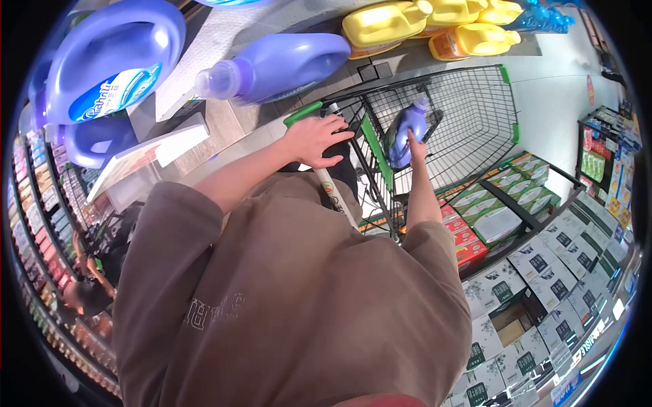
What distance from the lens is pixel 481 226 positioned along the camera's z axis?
982 mm

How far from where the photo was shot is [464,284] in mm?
772

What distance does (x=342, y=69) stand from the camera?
423mm

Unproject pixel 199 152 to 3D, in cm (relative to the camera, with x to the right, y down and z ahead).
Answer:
(-36.8, -13.8, 50.5)

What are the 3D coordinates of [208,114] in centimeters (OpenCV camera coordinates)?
(-32.4, -23.4, 46.3)

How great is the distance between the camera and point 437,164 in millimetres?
838

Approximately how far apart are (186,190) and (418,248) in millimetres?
361

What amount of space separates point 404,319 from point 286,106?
0.49 m

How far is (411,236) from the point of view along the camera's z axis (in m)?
0.37

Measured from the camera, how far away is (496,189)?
1.14 meters

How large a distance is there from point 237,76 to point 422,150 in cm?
56.8

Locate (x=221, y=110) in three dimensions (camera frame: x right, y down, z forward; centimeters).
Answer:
(-28.0, -23.9, 46.2)

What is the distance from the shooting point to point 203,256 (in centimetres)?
20.6

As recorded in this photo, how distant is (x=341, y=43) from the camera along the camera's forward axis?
0.825 feet

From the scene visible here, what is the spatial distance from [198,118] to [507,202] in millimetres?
1632

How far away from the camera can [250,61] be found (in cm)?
21.9
